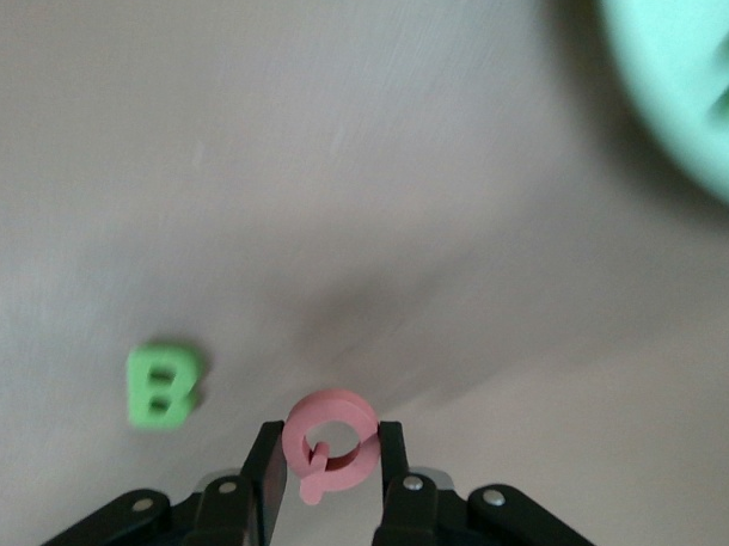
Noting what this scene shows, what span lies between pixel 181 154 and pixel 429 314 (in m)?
0.109

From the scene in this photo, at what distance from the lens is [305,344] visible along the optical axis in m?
0.180

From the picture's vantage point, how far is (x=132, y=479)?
0.617ft

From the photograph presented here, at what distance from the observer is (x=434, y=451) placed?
193mm

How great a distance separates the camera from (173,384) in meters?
0.173

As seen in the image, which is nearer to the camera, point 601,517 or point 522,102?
point 522,102

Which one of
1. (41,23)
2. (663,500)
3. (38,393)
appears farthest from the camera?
(663,500)

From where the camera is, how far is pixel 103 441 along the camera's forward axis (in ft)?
0.604

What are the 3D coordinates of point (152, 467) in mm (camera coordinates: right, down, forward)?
(-87, 80, 188)

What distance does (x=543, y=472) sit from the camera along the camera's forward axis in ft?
0.650

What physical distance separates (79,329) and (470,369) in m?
0.153

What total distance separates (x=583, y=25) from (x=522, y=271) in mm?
89

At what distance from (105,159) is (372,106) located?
0.096m

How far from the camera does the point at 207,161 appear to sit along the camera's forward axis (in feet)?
0.539

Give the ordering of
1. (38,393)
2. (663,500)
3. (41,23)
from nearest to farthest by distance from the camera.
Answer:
(41,23)
(38,393)
(663,500)

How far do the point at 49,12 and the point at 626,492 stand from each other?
11.47 inches

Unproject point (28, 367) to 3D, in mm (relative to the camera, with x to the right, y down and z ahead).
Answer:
(-130, 37, 176)

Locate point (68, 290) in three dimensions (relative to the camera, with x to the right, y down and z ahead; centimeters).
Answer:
(-11.1, 0.7, 17.1)

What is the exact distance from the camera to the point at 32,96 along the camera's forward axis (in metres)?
0.157

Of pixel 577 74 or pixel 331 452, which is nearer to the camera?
pixel 577 74

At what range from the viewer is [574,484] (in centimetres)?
20.0

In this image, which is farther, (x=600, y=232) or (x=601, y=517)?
(x=601, y=517)
